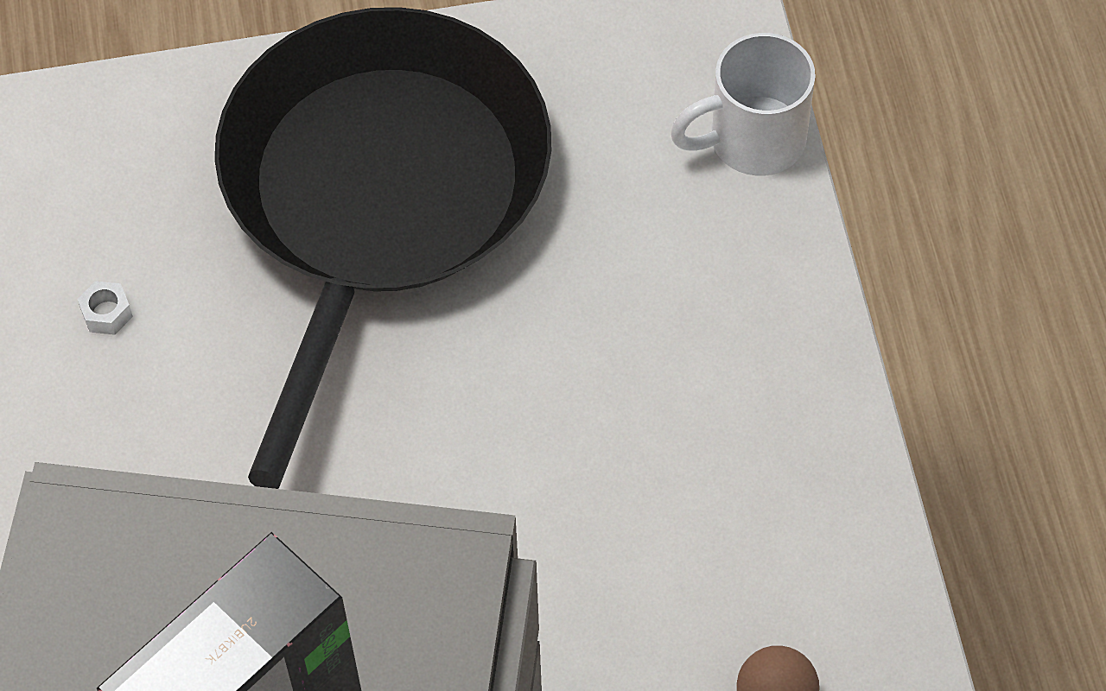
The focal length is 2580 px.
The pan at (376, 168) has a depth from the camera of 1.87 m.
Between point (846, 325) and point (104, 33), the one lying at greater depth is point (104, 33).
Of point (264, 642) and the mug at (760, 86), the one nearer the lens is point (264, 642).
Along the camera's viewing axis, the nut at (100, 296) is 1.82 m out.
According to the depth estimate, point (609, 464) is 1.76 m from the camera.
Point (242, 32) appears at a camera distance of 3.06 m.
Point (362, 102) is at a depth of 1.90 m.
